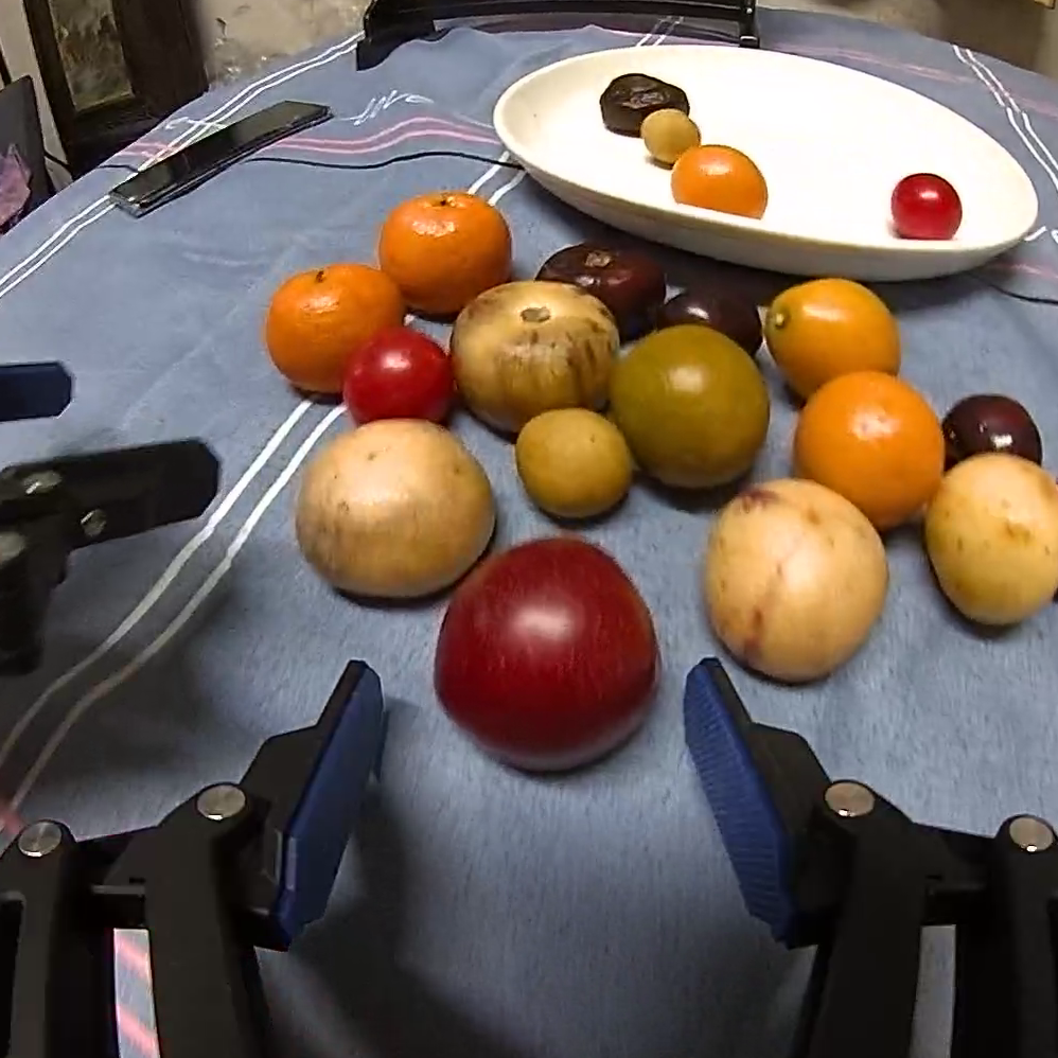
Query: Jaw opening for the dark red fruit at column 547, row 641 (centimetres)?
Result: ~3.9 centimetres
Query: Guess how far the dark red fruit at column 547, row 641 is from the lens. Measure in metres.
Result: ~0.099 metres
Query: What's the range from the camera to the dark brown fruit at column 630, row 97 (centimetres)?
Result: ~27.5 centimetres
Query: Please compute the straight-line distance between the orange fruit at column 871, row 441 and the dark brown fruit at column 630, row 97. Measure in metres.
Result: ~0.240 metres
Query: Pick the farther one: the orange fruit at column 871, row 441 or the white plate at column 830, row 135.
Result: the white plate
